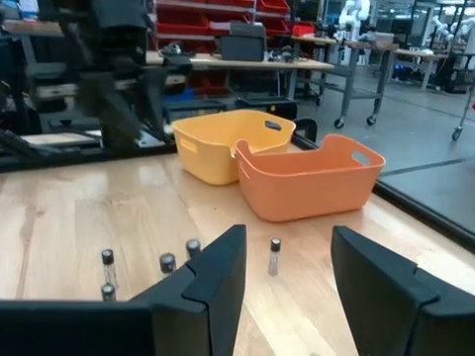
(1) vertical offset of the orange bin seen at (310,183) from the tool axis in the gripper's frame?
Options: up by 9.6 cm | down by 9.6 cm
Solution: down by 9.6 cm
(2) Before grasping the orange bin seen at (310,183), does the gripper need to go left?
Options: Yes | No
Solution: No
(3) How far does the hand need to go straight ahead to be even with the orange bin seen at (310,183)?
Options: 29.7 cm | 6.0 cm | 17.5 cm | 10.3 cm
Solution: 29.7 cm
